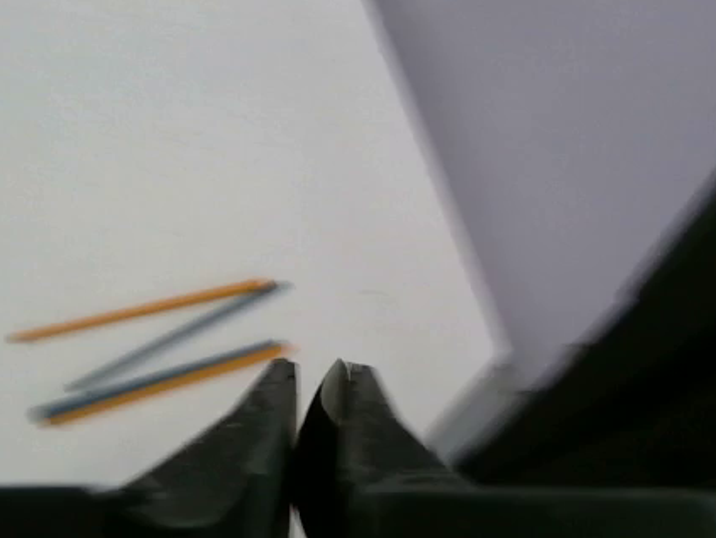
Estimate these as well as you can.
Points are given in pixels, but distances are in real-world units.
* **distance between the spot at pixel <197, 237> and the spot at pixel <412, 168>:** 36.1 cm
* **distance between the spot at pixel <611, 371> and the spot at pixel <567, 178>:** 66.3 cm
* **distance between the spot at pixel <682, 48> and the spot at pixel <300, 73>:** 39.6 cm
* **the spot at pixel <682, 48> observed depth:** 69.1 cm
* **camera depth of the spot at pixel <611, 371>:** 14.7 cm
